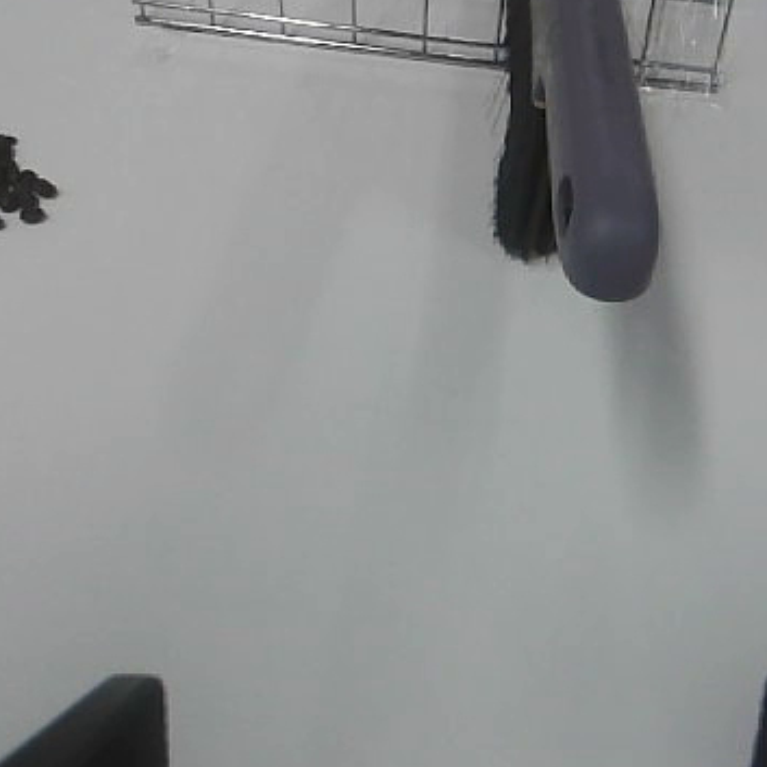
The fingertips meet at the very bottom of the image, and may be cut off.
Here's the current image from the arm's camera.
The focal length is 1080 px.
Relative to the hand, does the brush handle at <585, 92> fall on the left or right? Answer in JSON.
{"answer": "right"}
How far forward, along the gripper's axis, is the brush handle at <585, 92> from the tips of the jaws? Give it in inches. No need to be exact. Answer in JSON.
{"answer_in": 10}
